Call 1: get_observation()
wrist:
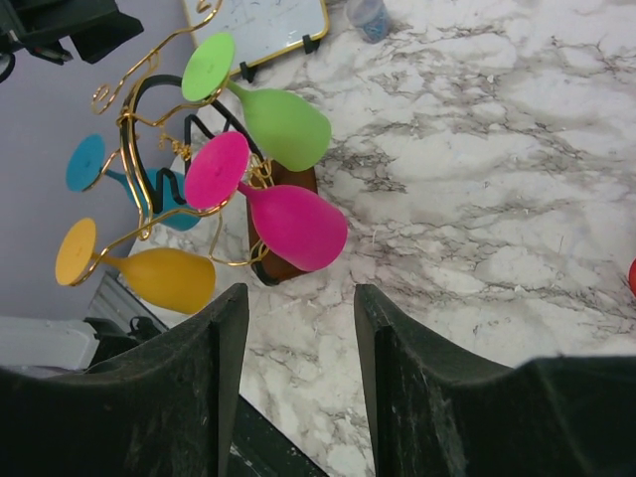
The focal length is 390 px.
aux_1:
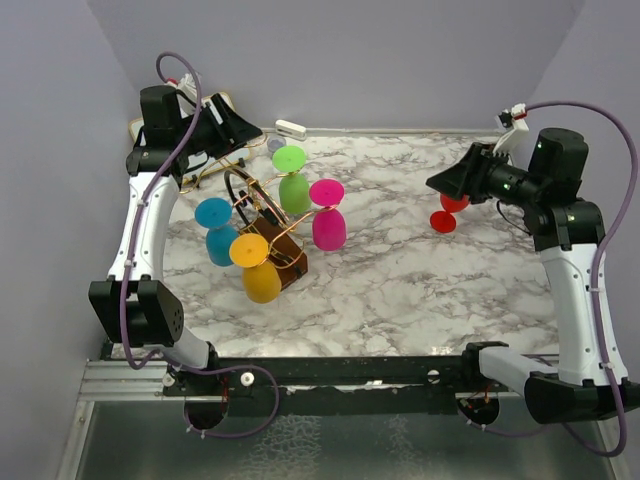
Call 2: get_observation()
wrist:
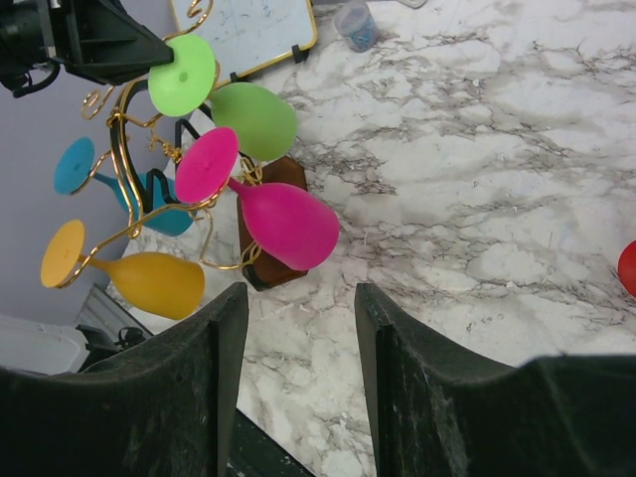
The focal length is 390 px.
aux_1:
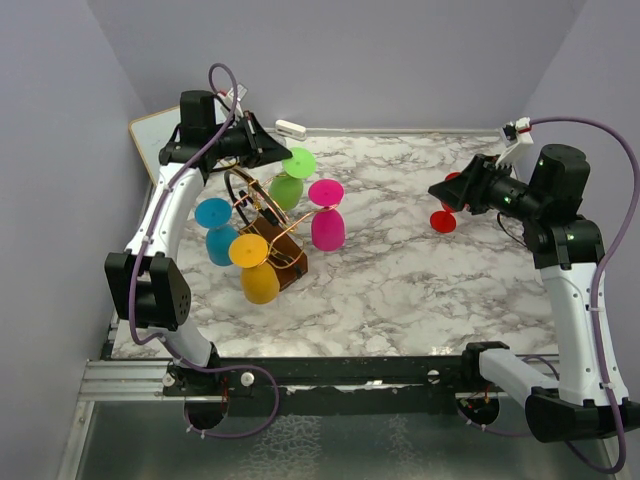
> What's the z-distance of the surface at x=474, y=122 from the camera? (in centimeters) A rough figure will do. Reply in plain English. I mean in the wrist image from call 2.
Depth: 51cm.
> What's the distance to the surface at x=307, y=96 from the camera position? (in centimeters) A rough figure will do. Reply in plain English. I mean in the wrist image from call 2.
Its depth is about 69cm.
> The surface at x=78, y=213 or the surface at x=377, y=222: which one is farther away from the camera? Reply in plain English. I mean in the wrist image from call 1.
Probably the surface at x=78, y=213.
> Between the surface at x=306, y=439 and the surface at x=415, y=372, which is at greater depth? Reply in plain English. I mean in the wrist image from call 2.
The surface at x=306, y=439, it's more distant.
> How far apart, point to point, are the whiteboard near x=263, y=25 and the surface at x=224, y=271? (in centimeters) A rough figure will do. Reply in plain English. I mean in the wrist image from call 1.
The distance is about 46cm.
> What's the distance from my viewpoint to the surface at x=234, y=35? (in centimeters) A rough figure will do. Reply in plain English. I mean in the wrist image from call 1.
Roughly 75cm.
